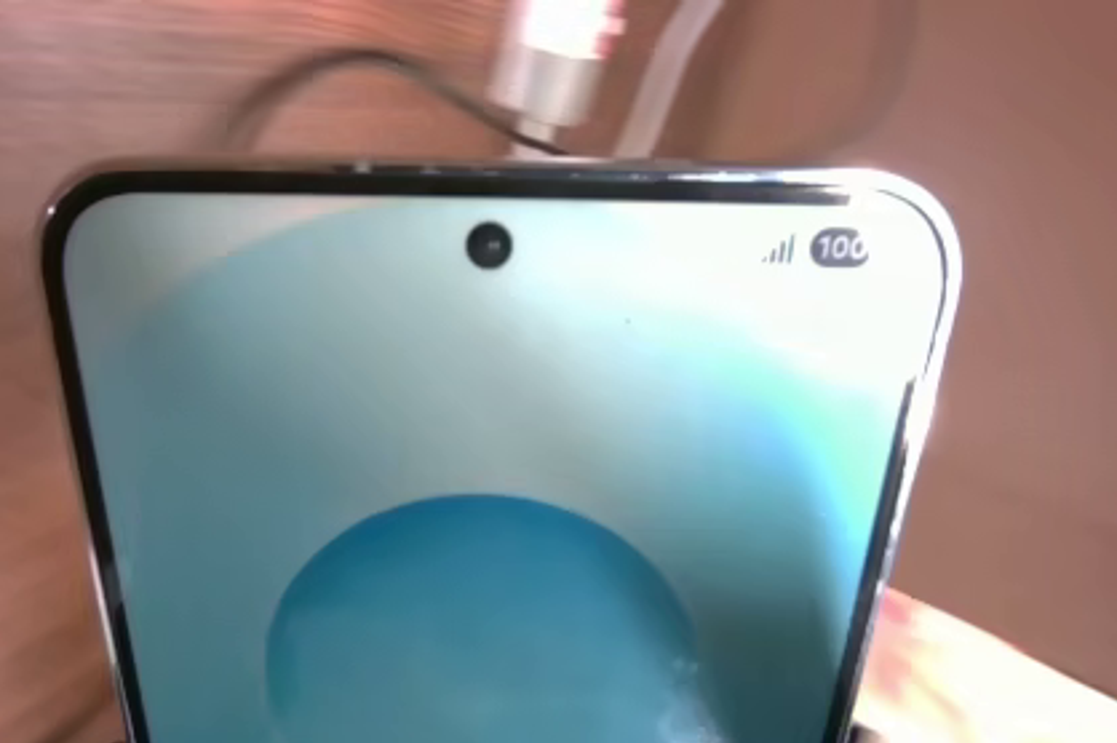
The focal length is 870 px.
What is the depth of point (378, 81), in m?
0.334
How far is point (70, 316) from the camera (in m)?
0.072
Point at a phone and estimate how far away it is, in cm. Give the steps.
Pixel: (498, 410)
Endpoints: (94, 562), (888, 562)
Span in pixels = 888 − 94 = 794 px
Actual span ≈ 7.3 cm
Distance = focal length × actual span ÷ span in pixels = 870 × 7.3 ÷ 794 = 8.0 cm
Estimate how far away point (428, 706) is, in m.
0.086
